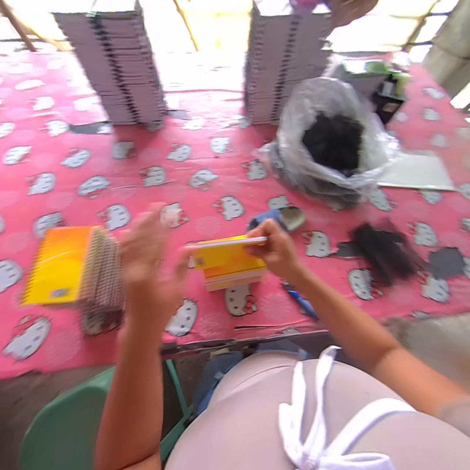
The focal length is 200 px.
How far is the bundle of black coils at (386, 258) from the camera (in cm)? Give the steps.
Edge pixels: (367, 223), (404, 280)
Actual size ≈ 18.4 cm
Size in pixels = sqrt((404 - 367)^2 + (280 - 223)^2) = 68 px
Depth = focal length * actual size / size in pixels = 200 * 18.4 / 68 = 54.1 cm
